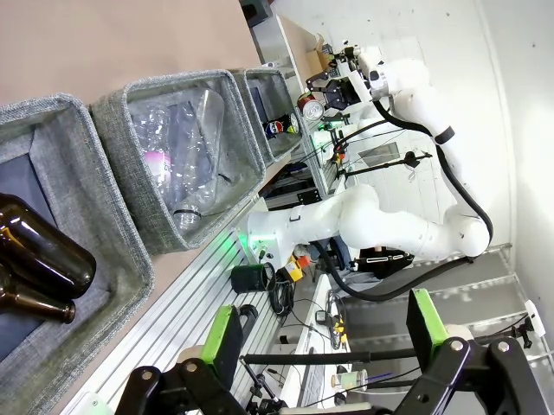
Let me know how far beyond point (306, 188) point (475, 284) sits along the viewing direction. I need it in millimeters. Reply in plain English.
Point (475, 284) is 1023 mm farther back.
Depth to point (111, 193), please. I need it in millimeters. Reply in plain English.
Its depth is about 273 mm.
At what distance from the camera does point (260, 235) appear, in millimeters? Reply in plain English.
Its depth is about 921 mm.
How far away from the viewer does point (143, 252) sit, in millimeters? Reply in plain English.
I'd say 296 mm.
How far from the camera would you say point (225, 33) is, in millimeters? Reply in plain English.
I'd estimate 765 mm.
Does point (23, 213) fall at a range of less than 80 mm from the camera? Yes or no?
No
